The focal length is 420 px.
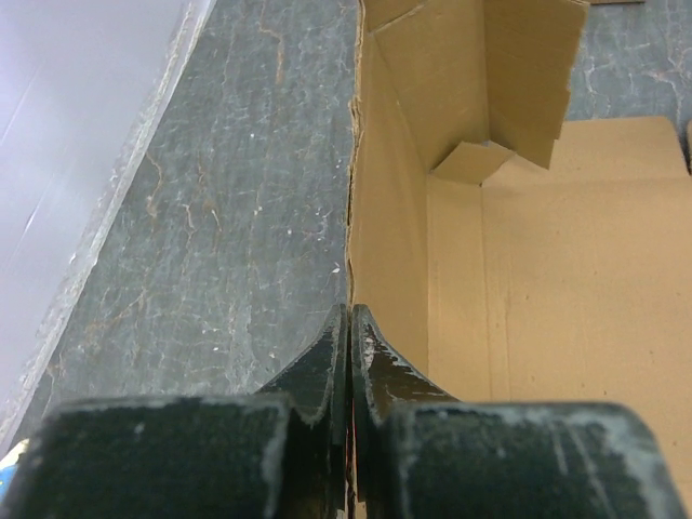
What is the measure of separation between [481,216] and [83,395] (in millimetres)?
492

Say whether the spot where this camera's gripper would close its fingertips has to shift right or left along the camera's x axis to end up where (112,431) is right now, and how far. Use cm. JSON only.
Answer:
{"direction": "left", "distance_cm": 1.6}

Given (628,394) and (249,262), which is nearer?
(628,394)

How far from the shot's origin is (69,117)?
0.502 m

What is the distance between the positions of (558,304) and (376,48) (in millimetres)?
263

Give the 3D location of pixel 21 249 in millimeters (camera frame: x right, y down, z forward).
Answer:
(-382, -11, 480)

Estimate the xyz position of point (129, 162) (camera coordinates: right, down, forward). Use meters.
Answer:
(-0.305, -0.131, 0.571)

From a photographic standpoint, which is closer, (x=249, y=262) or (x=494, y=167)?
(x=494, y=167)

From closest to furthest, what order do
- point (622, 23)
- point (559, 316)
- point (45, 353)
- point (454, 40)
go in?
point (454, 40), point (559, 316), point (622, 23), point (45, 353)

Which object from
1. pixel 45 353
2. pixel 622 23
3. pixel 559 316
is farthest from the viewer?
pixel 45 353

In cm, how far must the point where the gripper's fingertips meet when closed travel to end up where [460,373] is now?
24.9

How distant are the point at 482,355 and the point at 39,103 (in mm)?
544

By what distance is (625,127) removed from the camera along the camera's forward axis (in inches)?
15.73

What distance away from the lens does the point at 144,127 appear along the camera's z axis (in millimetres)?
583

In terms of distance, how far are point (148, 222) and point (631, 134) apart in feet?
1.817

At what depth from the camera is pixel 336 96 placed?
518mm

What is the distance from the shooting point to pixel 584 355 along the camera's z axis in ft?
1.151

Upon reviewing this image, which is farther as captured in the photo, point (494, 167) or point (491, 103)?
point (494, 167)

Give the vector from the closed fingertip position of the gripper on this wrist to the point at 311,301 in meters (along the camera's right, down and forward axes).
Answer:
(-0.041, 0.025, 0.297)

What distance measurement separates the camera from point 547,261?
37.8 centimetres

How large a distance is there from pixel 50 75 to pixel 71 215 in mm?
162

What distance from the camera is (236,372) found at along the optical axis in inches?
17.57

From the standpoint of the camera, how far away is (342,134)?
0.499 meters

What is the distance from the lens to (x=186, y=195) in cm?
53.9

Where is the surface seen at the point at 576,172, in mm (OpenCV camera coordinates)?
(211, -81, 395)

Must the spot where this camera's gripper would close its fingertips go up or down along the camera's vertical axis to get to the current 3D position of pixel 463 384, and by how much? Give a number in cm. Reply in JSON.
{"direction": "down", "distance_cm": 8.9}

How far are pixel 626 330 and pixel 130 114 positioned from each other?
62.8 cm
